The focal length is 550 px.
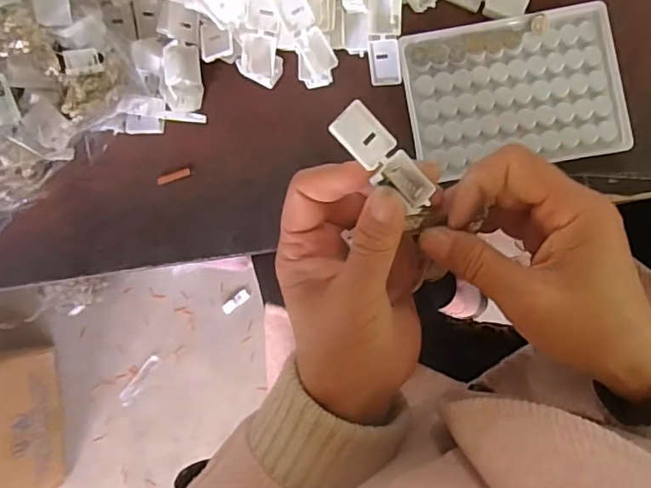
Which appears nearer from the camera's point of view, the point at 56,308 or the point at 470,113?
the point at 470,113

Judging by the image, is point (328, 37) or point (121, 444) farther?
point (121, 444)

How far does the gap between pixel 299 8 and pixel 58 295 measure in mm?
979

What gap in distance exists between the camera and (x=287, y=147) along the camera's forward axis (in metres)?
0.360

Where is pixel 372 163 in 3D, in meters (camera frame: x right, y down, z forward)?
(0.022, -0.036, 0.244)

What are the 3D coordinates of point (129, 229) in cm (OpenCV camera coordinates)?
(-12.8, -1.0, 38.5)

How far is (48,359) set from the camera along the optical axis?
1147 millimetres

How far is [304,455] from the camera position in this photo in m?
0.281

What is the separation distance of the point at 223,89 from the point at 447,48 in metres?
0.146

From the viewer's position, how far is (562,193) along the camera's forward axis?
23.2cm

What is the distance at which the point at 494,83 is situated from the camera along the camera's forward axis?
0.330 metres

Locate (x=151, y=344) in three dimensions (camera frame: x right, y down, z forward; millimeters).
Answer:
(-335, 196, 1150)

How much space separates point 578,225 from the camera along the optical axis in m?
0.228

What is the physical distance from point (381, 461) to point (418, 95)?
213 millimetres

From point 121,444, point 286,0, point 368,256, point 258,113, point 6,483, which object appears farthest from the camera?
point 121,444

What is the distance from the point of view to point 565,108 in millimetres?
322

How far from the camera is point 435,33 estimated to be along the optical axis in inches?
13.05

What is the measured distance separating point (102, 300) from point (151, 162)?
856mm

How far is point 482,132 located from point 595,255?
128 mm

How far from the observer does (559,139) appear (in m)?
0.321

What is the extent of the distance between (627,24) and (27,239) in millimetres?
413

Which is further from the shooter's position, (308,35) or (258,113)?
(258,113)

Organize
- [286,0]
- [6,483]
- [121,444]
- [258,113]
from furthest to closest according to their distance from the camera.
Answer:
[121,444]
[6,483]
[258,113]
[286,0]
